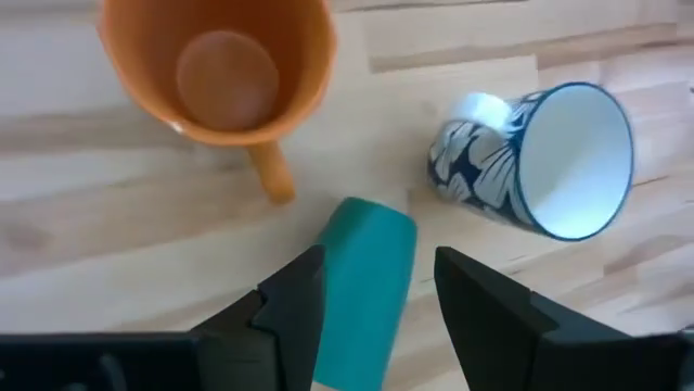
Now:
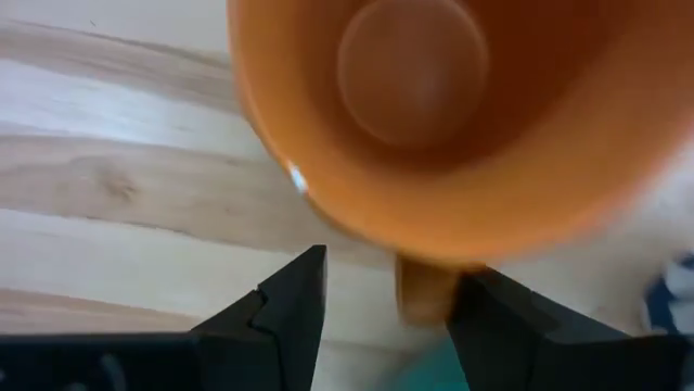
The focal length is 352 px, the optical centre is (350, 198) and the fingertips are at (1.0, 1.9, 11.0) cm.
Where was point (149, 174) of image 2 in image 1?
[55, 218]
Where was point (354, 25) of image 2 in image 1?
[182, 64]
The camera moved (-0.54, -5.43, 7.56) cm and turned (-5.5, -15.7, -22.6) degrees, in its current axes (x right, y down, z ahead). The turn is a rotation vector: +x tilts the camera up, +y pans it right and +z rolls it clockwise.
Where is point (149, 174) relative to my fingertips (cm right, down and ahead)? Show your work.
In image 1: (55, 218)
Lens distortion: small
With the camera's turn undone = (55, 218) rotated by (5.5, 15.7, 22.6) degrees = (205, 103)
Parallax in y = 103 - 174 = -71 px
Pixels from centre = 103 - 198 = -95 px
Depth = (focal length × move down - pixels from centre × move ahead) / parallax = (352 × (-5.43) - (-95) × 7.56) / (-71) = (-1911.36 - (-718.2)) / (-71) = -1193.16 / (-71) = 16.8 cm
Right of the camera = (x - centre x) × depth / focal length = (149 - 350) × 16.8 / 352 = -9.6 cm
Down from the camera = (y - centre y) × depth / focal length = (174 - 198) × 16.8 / 352 = -1.1 cm
Offset = (right, down, depth) - fingertips = (-9.6, -1.1, 16.8) - (1.0, 1.9, 11.0) = (-10.6, -3.0, 5.8) cm
Between the fingers? no
